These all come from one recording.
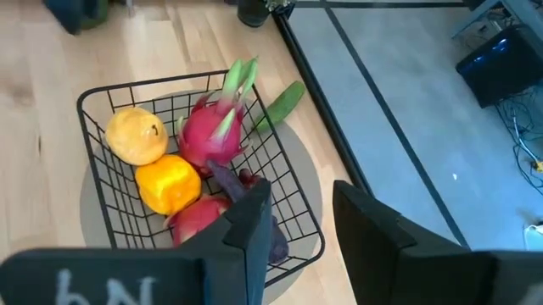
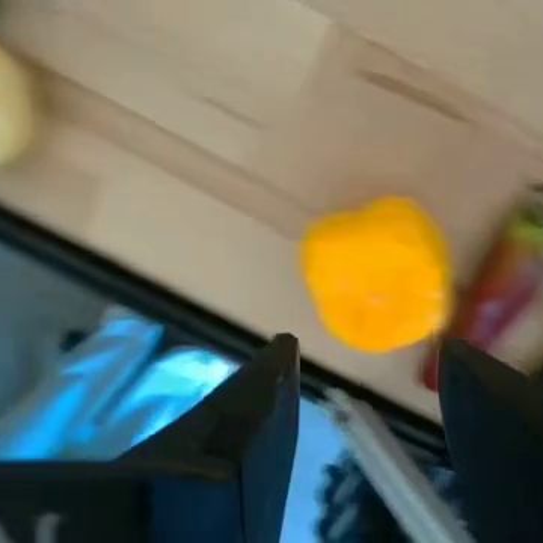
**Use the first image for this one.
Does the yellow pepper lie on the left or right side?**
Left.

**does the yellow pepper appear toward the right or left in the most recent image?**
Right.

